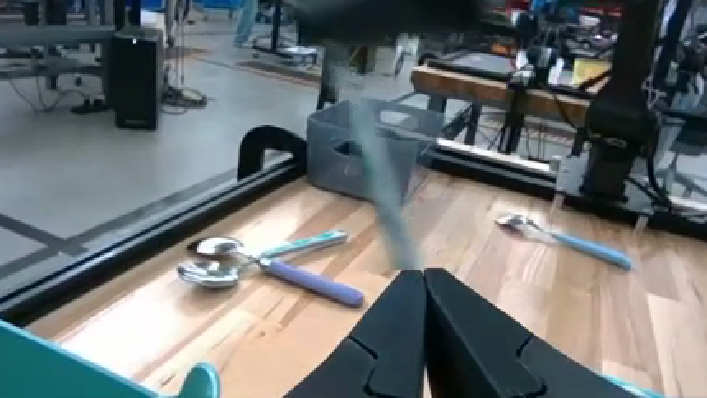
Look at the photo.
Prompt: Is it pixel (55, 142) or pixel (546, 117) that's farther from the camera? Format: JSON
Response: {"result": "pixel (55, 142)"}

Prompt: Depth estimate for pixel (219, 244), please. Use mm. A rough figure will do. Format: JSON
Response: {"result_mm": 474}

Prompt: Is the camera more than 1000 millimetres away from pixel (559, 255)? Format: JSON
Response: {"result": false}

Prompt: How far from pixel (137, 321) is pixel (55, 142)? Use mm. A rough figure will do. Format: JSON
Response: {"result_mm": 3245}

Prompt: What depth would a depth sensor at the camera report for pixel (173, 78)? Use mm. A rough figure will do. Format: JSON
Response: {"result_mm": 4410}

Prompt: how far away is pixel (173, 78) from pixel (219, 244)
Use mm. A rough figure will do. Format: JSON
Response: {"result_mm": 4284}

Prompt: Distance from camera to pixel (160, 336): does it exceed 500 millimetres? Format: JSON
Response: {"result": false}

